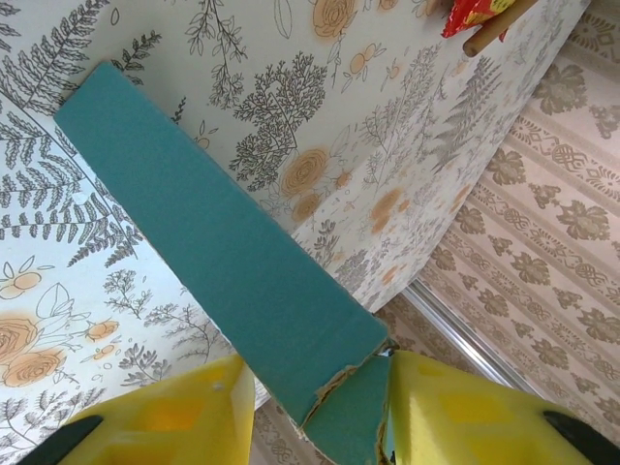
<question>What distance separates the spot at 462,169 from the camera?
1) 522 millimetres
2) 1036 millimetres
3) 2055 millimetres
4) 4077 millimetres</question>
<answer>1</answer>
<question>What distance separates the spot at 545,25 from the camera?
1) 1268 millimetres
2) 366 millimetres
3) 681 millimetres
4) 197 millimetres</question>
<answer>2</answer>
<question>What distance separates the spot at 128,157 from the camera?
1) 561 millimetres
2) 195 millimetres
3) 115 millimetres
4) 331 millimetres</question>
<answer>3</answer>
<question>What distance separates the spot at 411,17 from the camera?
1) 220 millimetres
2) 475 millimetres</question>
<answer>1</answer>
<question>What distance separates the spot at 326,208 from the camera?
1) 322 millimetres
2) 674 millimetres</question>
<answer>1</answer>
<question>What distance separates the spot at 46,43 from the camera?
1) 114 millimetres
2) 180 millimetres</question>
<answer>1</answer>
